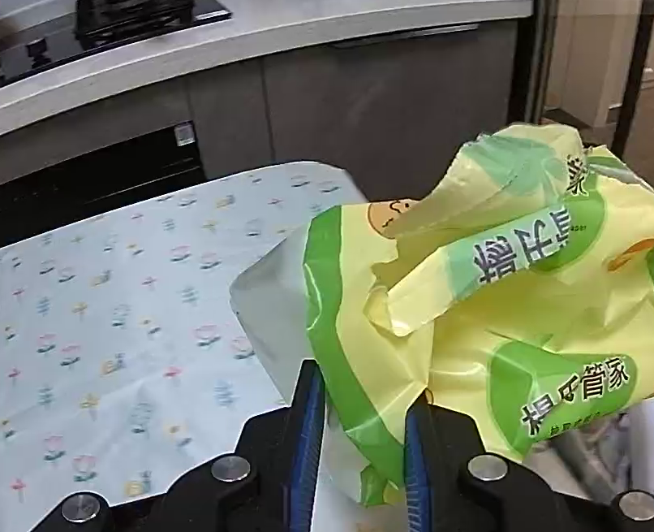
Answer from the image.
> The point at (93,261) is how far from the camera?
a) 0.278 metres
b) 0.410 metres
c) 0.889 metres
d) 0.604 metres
b) 0.410 metres
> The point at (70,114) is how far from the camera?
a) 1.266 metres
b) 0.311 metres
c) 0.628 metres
c) 0.628 metres
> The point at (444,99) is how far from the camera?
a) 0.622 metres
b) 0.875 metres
b) 0.875 metres
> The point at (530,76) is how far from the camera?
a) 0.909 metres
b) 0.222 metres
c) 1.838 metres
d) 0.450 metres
a) 0.909 metres
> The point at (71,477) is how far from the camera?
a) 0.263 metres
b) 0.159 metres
a) 0.263 metres
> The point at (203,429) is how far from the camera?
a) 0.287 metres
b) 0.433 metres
a) 0.287 metres
